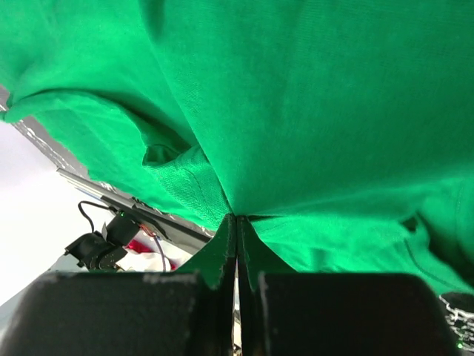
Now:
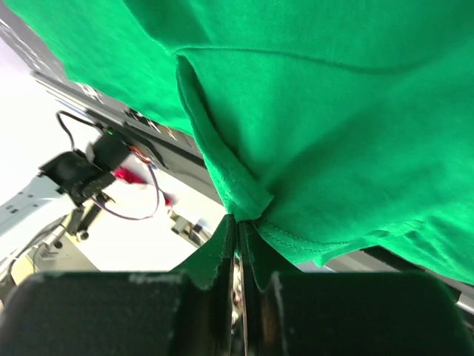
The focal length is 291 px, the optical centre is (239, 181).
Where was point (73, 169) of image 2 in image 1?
[91, 246]
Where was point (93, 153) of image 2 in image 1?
[106, 230]
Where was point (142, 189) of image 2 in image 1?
[150, 258]
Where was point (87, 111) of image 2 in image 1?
[102, 197]
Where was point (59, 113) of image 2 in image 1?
[80, 203]
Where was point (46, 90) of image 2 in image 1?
[67, 180]
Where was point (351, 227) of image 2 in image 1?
hidden
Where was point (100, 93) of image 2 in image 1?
[115, 188]
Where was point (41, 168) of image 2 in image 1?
[66, 248]
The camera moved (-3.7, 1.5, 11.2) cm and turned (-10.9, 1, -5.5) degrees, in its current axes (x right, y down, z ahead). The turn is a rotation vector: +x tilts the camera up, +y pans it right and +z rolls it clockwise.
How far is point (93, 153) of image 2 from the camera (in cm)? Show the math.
In image 1: (106, 230)
Lens distortion: small
Corrected for the turn = (106, 230) rotated by (10.9, -1, 5.5) degrees = (100, 161)
Parallax in y = 161 - 153 = 8 px, too small to triangulate
Estimated depth ≈ 50.8 cm
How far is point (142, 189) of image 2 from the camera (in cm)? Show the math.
In image 1: (150, 258)
Lens distortion: small
Corrected for the turn = (150, 258) rotated by (10.9, -1, 5.5) degrees = (143, 192)
Parallax in y = 192 - 189 = 3 px, too small to triangulate
Estimated depth ≈ 86.6 cm
